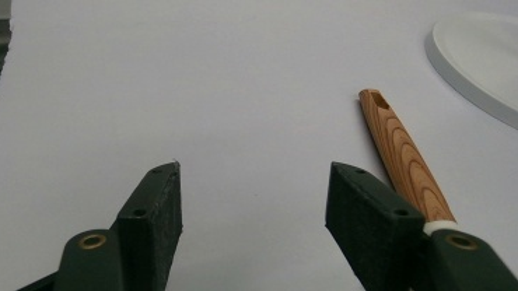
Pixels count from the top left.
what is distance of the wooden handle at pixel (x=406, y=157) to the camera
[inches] 7.0in.
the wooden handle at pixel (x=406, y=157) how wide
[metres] 0.021m.
